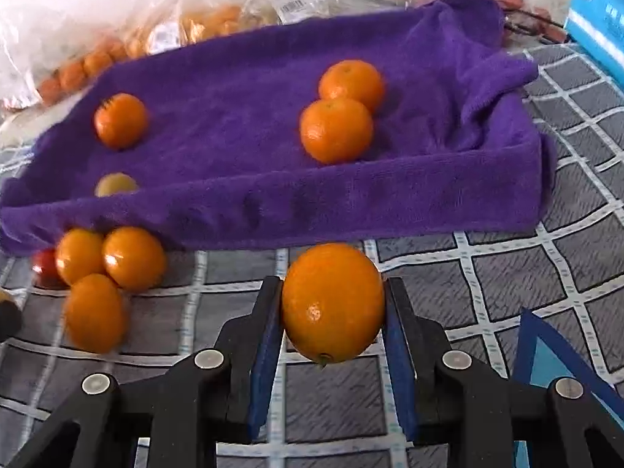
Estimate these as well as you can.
Out of the large orange at pixel 334,288 and the purple towel, which one is the farther away? the purple towel
For the large orange at pixel 334,288, is its width over 1 centimetre? Reply YES or NO. YES
